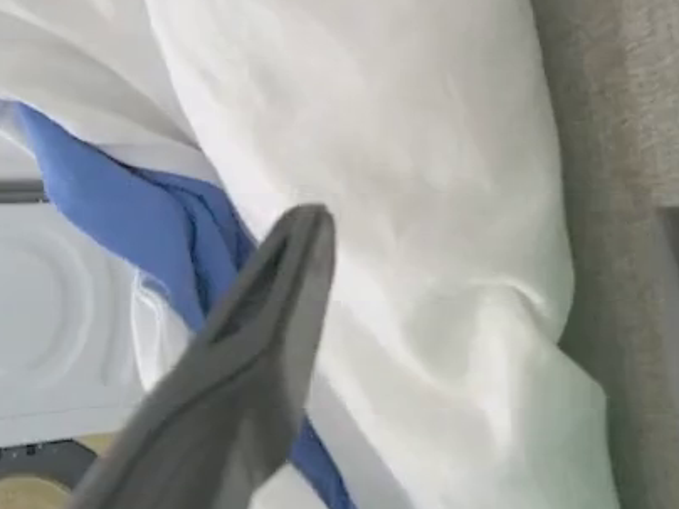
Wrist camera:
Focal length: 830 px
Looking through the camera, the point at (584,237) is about 17.1 cm away.
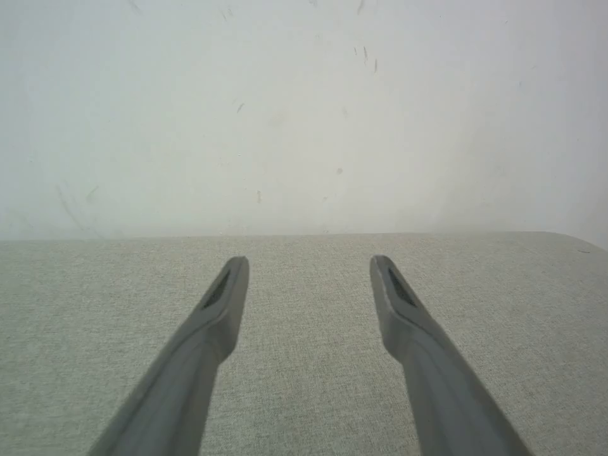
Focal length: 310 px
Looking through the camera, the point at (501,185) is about 57.9 cm away.
